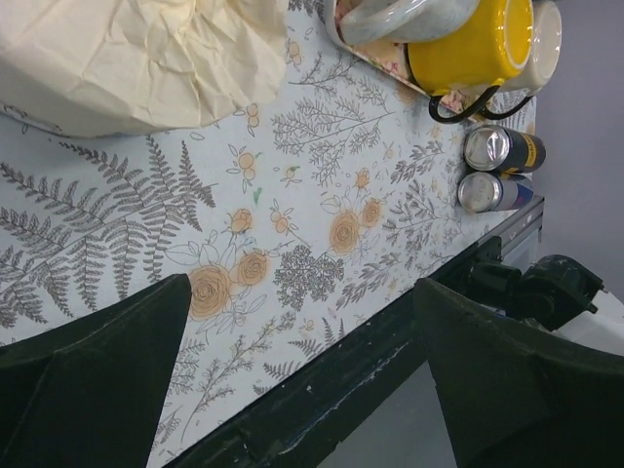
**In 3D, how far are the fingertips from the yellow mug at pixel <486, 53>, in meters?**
0.292 meters.

